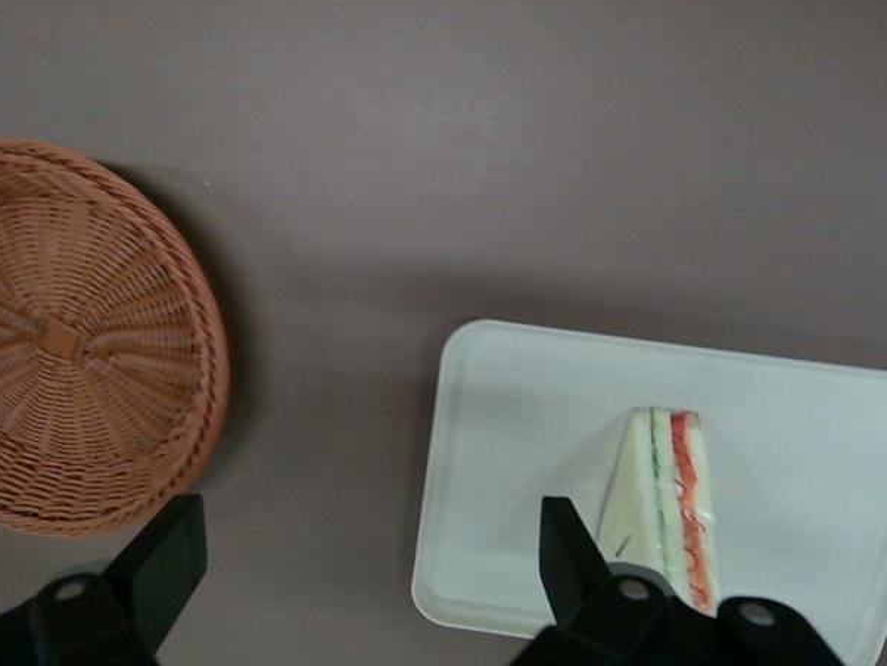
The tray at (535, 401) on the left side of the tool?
Nope
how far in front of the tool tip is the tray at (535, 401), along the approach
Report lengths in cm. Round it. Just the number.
27
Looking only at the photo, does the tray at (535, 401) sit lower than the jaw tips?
Nope
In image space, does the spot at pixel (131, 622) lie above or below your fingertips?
Below
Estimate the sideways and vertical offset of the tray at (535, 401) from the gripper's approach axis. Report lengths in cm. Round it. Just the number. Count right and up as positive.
[10, -5]
